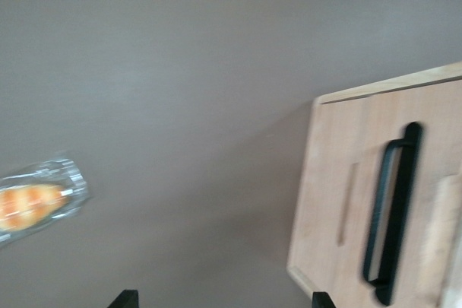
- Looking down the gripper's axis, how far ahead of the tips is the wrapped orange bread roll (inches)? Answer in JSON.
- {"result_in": 9.4}
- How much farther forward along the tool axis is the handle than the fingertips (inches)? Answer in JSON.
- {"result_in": 5.8}
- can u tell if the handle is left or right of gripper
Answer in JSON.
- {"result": "right"}
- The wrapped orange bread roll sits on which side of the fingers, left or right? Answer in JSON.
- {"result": "left"}
